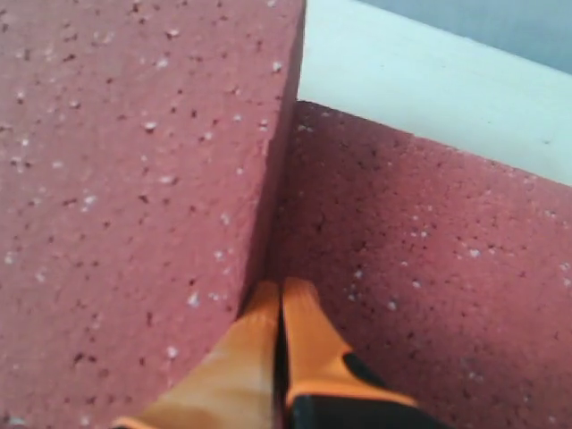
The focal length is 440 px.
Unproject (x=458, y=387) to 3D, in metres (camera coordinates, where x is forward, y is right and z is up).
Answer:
(0.137, 0.053, -0.059)

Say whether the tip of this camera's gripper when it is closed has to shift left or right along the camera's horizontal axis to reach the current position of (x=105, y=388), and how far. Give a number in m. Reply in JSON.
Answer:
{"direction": "left", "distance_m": 0.039}

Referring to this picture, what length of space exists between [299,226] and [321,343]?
0.061 meters

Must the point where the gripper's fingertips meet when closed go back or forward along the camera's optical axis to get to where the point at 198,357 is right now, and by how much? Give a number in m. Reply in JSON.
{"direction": "back", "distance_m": 0.021}

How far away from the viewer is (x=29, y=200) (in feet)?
0.351

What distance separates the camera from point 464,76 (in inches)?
8.33

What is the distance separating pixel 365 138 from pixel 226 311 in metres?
0.084

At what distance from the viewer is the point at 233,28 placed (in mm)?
113

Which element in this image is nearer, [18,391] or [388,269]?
[18,391]

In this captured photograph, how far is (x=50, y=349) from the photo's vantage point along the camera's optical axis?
0.330ft

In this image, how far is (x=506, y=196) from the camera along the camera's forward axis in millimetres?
153

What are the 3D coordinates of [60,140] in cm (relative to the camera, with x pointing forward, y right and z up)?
(11.0, -5.5, 1.3)

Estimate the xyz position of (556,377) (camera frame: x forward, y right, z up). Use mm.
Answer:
(140, 86, -58)

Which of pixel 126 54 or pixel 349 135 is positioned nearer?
pixel 126 54

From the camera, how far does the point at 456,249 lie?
0.147m

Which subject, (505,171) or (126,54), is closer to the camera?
(126,54)

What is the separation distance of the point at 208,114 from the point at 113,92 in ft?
0.081

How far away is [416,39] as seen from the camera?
0.218m

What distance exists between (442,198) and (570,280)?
49mm

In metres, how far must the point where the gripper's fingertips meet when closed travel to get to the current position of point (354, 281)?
0.030

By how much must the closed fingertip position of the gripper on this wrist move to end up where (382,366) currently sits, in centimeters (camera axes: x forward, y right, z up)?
(1.4, 3.0, -2.0)

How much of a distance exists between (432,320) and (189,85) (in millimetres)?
102

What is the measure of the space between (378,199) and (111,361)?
93 millimetres

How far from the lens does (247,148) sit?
0.353 feet

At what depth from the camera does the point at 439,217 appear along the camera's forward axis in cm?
15.0
